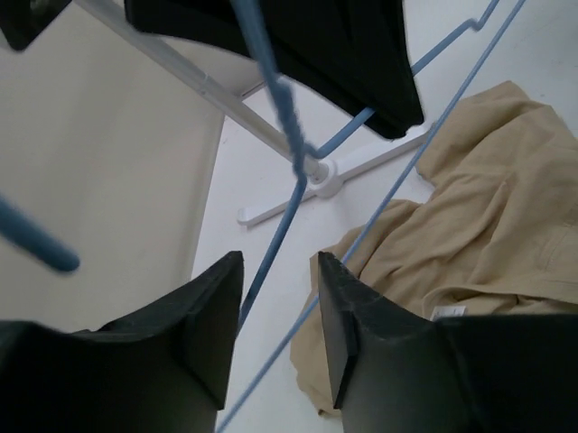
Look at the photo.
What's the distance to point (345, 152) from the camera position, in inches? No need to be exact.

About 22 inches.

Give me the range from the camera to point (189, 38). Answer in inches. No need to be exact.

Estimated at 6 inches.

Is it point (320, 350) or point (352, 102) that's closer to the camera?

Point (352, 102), by the look of it.

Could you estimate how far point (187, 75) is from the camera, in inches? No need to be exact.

Around 14 inches.

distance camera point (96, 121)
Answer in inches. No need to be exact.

Depth: 26 inches.

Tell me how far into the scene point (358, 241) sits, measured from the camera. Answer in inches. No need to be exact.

It's roughly 16 inches from the lens.

